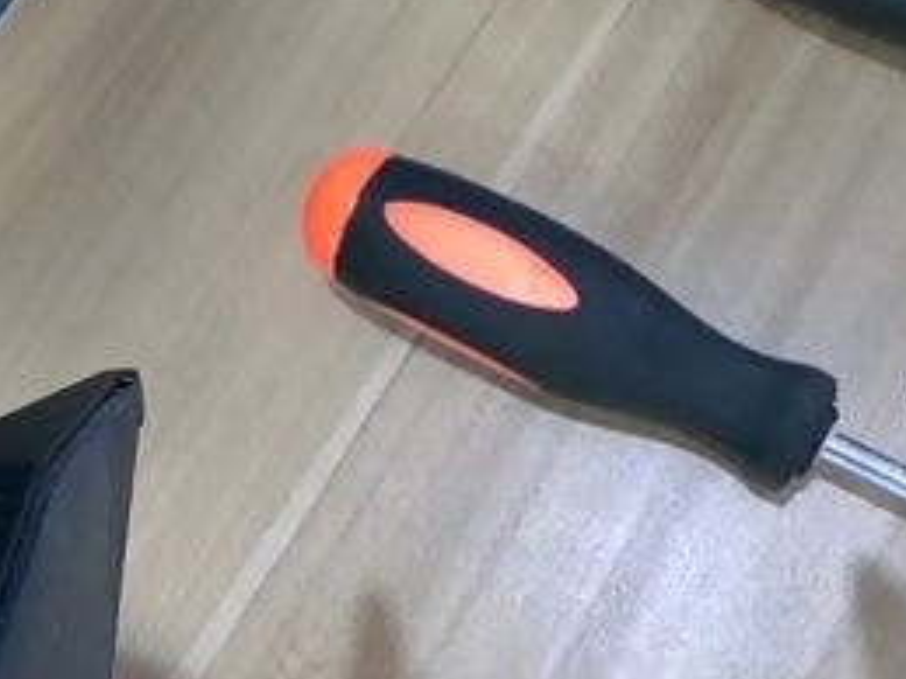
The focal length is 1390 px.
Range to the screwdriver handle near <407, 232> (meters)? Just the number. 0.203
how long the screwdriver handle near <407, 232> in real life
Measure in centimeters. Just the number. 8.4
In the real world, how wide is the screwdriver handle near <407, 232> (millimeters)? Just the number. 22
